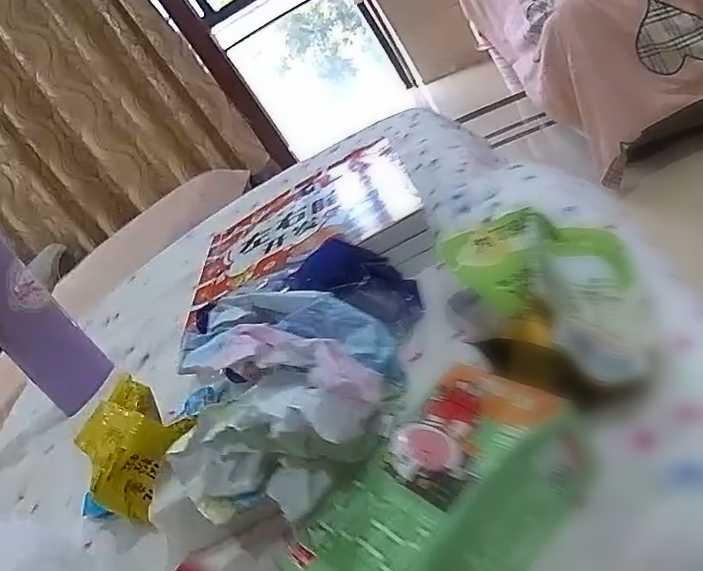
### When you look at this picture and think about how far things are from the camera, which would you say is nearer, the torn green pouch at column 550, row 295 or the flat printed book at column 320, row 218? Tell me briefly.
The nearer one is the torn green pouch.

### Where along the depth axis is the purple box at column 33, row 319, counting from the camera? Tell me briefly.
I'd estimate 42.7 centimetres.

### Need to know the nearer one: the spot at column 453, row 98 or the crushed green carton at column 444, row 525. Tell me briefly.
The crushed green carton at column 444, row 525 is closer to the camera.

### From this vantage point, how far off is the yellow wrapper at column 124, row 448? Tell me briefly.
24.5 centimetres, roughly.

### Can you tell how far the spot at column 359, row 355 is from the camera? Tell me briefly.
Its depth is about 16.6 centimetres.

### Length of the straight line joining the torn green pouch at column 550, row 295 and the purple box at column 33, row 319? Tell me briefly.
Around 40.3 centimetres, point to point.

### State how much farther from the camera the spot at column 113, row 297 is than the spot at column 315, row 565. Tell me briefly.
54.7 centimetres.

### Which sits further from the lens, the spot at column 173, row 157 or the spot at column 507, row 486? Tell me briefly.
The spot at column 173, row 157 is further away.

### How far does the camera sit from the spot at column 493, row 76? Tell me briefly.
282.5 centimetres, roughly.

